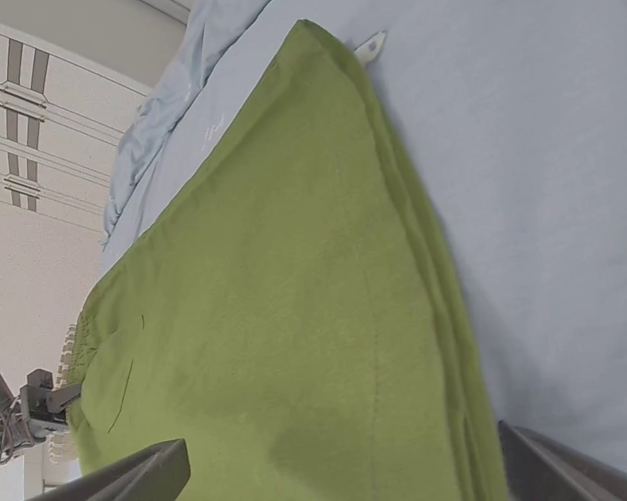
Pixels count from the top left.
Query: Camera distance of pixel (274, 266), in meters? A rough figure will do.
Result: 0.15 meters
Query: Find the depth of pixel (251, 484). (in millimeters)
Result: 114 millimeters
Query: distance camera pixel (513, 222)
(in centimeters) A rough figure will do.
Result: 9 centimeters
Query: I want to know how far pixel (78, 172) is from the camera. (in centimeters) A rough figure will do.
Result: 164 centimeters
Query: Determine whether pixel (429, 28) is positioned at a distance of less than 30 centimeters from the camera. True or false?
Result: True
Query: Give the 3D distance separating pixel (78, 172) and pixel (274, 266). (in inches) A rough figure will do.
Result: 80 inches
